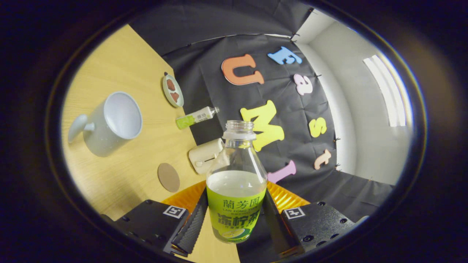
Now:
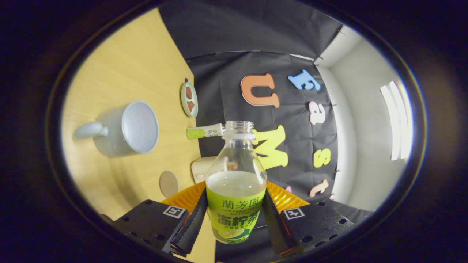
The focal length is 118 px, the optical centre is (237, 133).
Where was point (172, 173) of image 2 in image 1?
[170, 164]
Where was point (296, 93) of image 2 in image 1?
[278, 68]
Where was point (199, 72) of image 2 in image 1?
[178, 64]
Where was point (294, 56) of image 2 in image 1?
[271, 35]
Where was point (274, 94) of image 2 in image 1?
[257, 72]
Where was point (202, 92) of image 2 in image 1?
[184, 82]
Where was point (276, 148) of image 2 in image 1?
[269, 123]
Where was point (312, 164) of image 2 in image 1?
[309, 135]
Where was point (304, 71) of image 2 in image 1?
[283, 48]
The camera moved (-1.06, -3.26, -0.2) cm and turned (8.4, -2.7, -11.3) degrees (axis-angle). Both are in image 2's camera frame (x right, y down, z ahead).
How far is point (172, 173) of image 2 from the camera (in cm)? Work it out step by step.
Same point in image 1: (170, 164)
Lens distortion: too large to triangulate
Depth by eye ≈ 35.4 cm
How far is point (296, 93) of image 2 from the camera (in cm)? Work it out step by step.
Same point in image 1: (278, 68)
Lens distortion: too large to triangulate
Depth by eye ≈ 88.7 cm
